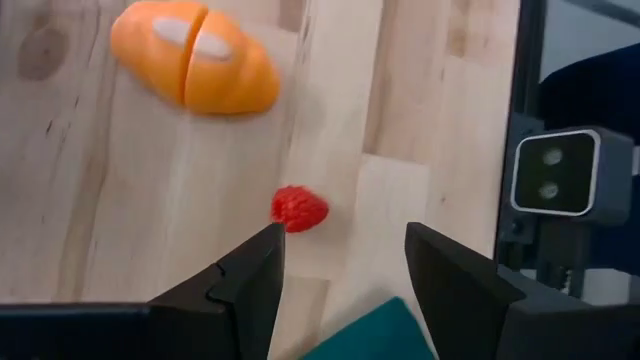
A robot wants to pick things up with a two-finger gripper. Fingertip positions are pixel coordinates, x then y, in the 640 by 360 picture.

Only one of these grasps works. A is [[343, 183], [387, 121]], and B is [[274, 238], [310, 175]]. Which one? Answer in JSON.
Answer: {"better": "B", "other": "misses"}

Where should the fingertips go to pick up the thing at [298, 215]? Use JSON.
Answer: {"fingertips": [[271, 244], [320, 174]]}

